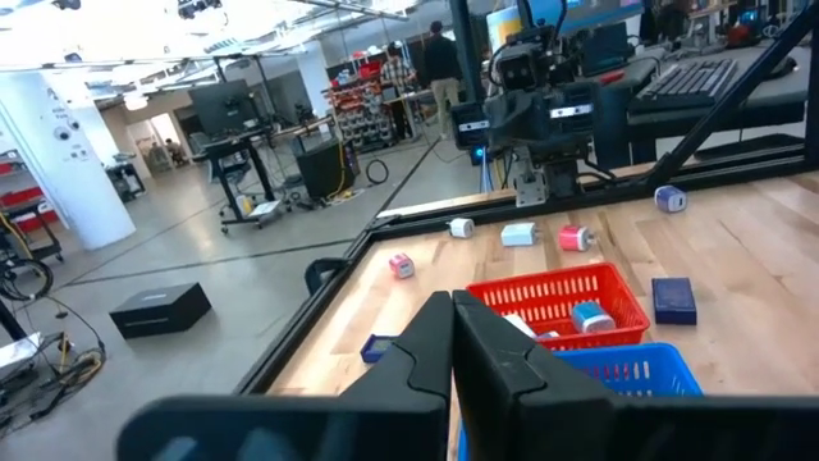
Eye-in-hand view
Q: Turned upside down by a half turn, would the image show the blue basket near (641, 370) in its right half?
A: No
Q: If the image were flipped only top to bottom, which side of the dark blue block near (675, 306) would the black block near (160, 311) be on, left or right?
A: Left
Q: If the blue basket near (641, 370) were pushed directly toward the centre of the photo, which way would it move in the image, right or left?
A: Left
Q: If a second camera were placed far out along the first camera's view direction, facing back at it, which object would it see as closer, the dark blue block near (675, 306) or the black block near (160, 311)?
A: The black block
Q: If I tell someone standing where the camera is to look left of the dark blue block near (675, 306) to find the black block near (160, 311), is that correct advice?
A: Yes
